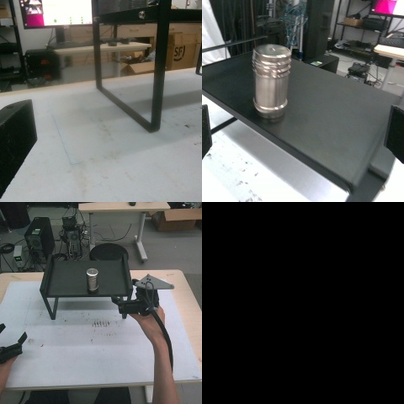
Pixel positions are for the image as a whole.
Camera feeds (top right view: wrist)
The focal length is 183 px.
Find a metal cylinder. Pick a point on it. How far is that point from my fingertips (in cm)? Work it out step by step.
Where the fingertips would meet: pixel (294, 114), depth ≈ 11.2 cm
Metal cylinder: pixel (270, 80), depth ≈ 19.3 cm
Ahead = object depth - fingertip depth = 19.3 - 11.2 = 8.1 cm
Right of the fingertips ≈ -1.9 cm
Down from the fingertips ≈ -3.0 cm
Straight-line distance = √(ahead² + right² + down²) = √(8.1² + (-1.9)² + (-3.0)²) = 8.8 cm
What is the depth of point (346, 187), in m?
0.158
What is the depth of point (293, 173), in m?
0.328
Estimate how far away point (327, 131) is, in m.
0.209
